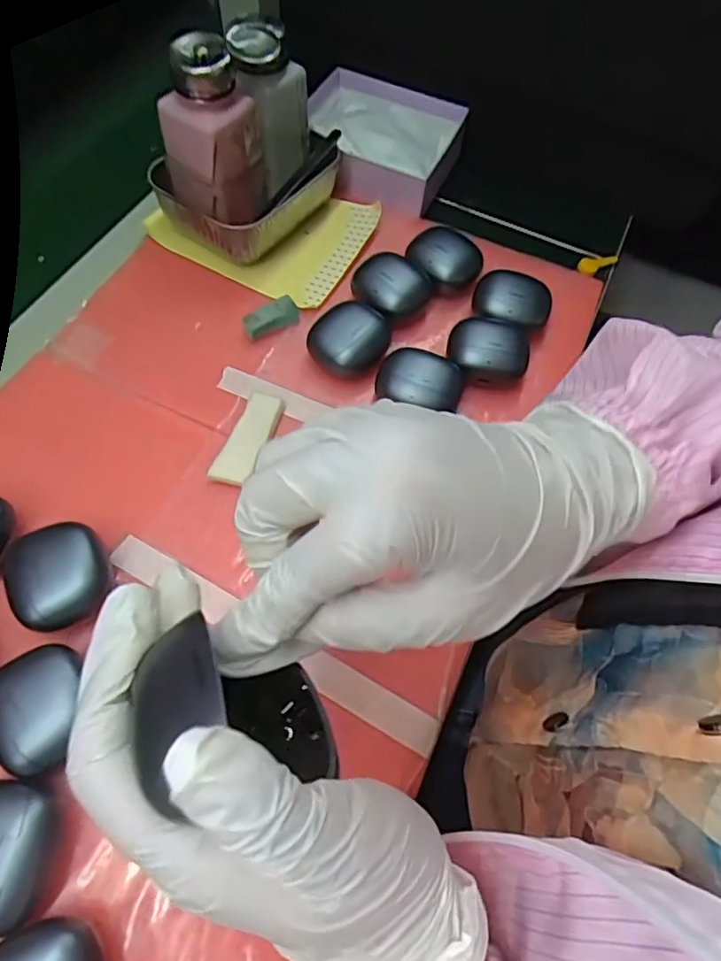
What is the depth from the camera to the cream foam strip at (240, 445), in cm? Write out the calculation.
Edge pixels: (272, 396), (223, 483)
Physical span across the view ≈ 6.5 cm
Span in pixels = √((272 - 223)² + (483 - 396)²) = 100 px
Focal length ≈ 570 px
Distance from the camera = focal length · physical span / span in pixels = 570 · 6.5 / 100 = 37.0 cm
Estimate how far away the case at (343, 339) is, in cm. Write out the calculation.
Edge pixels: (374, 309), (323, 369)
Physical span across the view ≈ 5.5 cm
Span in pixels = √((374 - 323)² + (369 - 309)²) = 79 px
Distance from the camera = focal length · physical span / span in pixels = 570 · 5.5 / 79 = 39.7 cm
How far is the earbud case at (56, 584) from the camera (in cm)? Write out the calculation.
Edge pixels: (56, 523), (56, 631)
Physical span across the view ≈ 5.9 cm
Span in pixels = 631 - 523 = 108 px
Distance from the camera = focal length · physical span / span in pixels = 570 · 5.9 / 108 = 31.1 cm
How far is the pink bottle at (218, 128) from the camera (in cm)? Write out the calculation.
Edge pixels: (194, 31), (224, 223)
Physical span across the view ≈ 13.5 cm
Span in pixels = √((224 - 194)² + (223 - 31)²) = 194 px
Distance from the camera = focal length · physical span / span in pixels = 570 · 13.5 / 194 = 39.7 cm
